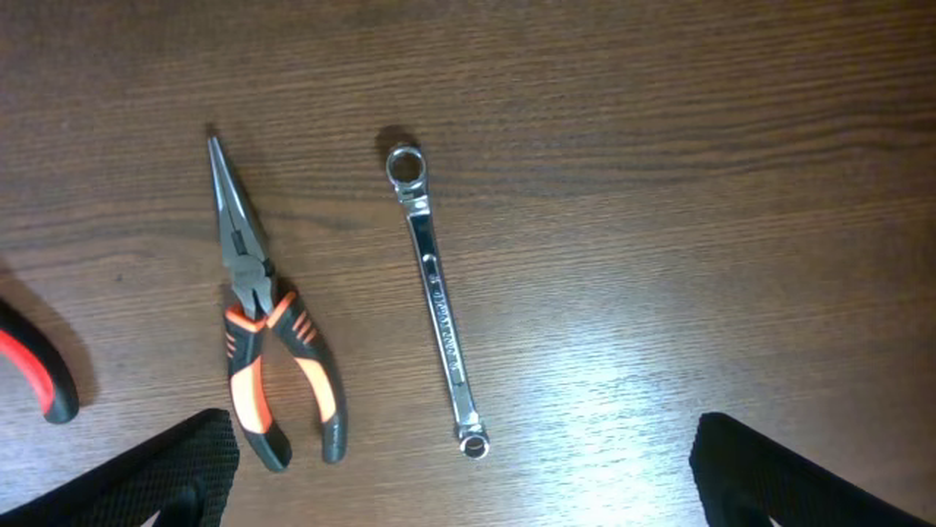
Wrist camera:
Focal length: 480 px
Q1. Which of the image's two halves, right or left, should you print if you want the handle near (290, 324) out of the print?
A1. right

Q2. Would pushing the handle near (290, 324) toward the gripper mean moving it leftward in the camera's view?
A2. no

